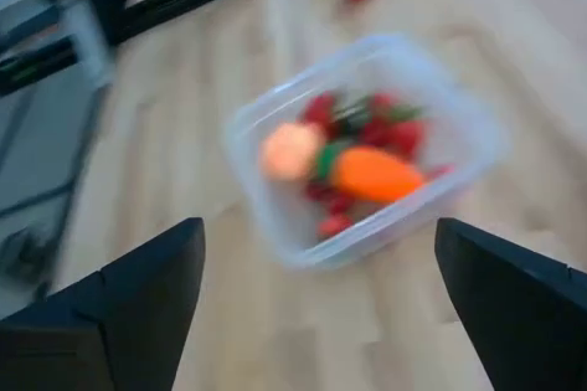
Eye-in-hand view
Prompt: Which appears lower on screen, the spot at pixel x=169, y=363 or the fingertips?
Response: The spot at pixel x=169, y=363.

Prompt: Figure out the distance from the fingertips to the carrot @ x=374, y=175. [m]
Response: About 0.208 meters.

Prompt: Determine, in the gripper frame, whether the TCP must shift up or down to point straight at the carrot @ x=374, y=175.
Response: Down.

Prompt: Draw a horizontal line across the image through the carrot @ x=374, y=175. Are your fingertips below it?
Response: Yes.

